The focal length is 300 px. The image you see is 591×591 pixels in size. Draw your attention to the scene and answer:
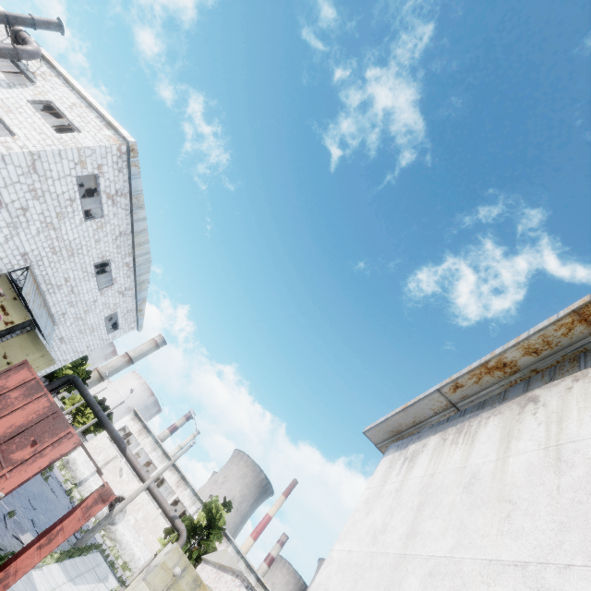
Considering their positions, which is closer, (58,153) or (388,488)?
(388,488)

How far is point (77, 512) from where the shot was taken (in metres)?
8.05

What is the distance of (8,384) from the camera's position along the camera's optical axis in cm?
1016

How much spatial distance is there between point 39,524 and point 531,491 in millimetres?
21764

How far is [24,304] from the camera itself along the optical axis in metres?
17.5

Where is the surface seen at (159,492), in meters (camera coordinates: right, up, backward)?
(-11.13, -16.11, -24.14)

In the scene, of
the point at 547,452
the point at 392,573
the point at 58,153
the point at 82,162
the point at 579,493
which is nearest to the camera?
the point at 579,493

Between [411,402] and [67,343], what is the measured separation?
85.5ft

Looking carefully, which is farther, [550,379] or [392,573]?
[550,379]

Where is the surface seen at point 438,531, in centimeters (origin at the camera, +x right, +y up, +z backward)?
(190, -314, -393)

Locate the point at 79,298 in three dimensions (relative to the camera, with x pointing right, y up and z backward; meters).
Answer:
(-14.95, -0.22, -20.48)

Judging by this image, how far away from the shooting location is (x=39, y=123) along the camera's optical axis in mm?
13695

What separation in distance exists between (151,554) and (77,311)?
33.3 meters

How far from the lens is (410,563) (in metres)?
3.87

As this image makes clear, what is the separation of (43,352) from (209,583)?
56.6 feet

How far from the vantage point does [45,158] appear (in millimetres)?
13086

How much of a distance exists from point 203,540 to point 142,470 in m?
7.63

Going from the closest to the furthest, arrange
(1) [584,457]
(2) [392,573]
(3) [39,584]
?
1. (1) [584,457]
2. (2) [392,573]
3. (3) [39,584]

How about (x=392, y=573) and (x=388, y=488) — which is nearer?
(x=392, y=573)

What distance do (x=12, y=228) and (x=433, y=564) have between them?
1965cm

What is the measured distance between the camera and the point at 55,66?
1650 cm

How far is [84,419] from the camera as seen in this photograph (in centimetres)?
5534

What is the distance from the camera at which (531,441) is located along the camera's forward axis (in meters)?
3.87
